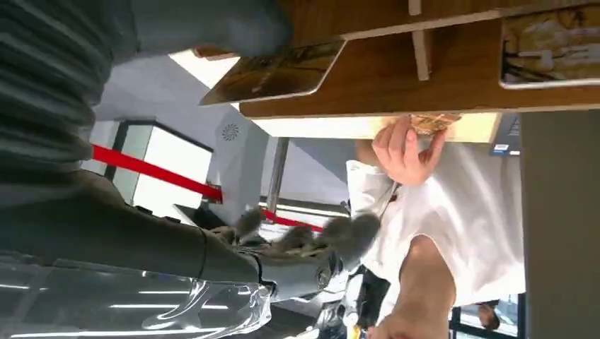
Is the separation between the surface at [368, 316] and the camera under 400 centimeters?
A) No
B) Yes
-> B)
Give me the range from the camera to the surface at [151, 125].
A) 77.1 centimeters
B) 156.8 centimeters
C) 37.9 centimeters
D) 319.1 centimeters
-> D)
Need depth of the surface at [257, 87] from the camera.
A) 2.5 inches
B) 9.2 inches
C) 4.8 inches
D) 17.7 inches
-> C)
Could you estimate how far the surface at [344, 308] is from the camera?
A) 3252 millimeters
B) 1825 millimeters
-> B)
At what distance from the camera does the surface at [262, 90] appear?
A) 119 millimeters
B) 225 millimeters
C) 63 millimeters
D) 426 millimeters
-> A)
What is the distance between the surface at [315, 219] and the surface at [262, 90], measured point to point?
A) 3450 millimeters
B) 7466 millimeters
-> B)
